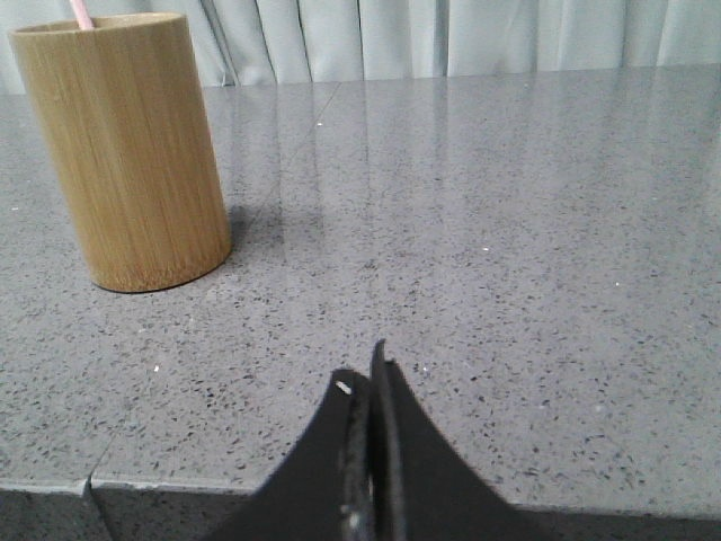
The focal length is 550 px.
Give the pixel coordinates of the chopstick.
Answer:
[82, 15]

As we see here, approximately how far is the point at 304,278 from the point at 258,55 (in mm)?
528

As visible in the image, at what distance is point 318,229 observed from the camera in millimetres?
351

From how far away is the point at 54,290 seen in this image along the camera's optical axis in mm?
305

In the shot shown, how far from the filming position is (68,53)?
24.0 cm

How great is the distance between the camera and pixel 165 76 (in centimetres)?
26.0

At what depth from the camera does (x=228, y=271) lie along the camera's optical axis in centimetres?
31.1

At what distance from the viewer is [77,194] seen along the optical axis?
0.275 meters

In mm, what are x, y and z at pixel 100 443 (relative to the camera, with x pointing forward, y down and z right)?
(205, 68, -94)

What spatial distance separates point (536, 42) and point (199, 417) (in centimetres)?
65.9

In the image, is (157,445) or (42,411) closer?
(157,445)

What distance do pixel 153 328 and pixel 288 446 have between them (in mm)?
107

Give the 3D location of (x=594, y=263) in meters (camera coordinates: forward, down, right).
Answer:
(0.293, 0.003, 0.125)

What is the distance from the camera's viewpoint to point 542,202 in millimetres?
364

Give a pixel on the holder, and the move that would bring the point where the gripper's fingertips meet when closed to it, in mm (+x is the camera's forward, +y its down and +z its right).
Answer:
(122, 150), offset (145, -82, -113)

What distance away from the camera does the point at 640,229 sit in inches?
12.68

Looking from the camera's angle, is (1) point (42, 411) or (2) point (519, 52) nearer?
(1) point (42, 411)

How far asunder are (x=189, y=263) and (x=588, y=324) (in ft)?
0.661

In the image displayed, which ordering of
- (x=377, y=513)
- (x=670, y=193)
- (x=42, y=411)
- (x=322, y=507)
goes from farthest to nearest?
(x=670, y=193), (x=42, y=411), (x=377, y=513), (x=322, y=507)
